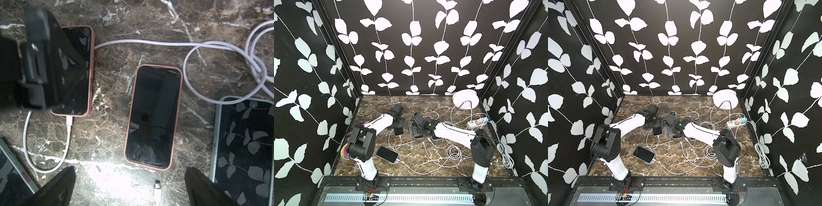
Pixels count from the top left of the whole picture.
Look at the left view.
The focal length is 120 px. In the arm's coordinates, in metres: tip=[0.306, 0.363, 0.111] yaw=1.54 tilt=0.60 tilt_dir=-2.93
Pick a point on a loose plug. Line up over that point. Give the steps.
Loose plug: at (157, 187)
Spot straight below the gripper: (138, 147)
Offset right in the image ≈ 0.030 m
Offset up in the image ≈ -0.056 m
Image right, in the arm's axes = (cos(yaw), sin(yaw)) = (cos(1.54), sin(1.54)) = (0.031, 1.000)
Image up, in the arm's axes = (-sin(yaw), cos(yaw)) = (-1.000, 0.031)
Move = offset right × image right + offset up × image up = 0.030 × (0.031, 1.000) + (-0.056) × (-1.000, 0.031) = (0.057, 0.028) m
New position = tip + move = (0.306, 0.363) + (0.057, 0.028) = (0.363, 0.391) m
Length of the move = √(0.057² + 0.028²) = 0.064 m
Lined up before moving (within 0.02 m)? 0.064 ≥ 0.02, so no
